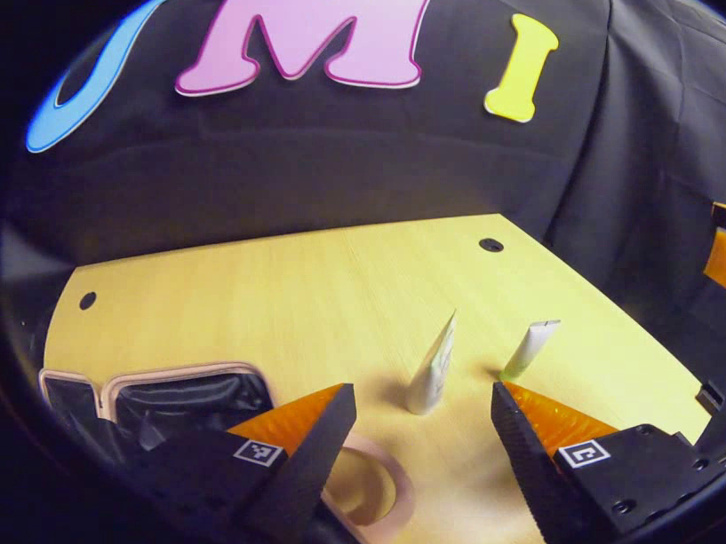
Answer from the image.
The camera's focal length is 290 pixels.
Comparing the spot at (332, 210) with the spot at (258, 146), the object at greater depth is the spot at (332, 210).
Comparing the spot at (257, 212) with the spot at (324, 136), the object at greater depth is the spot at (257, 212).
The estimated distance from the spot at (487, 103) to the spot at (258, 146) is 39.7 cm.
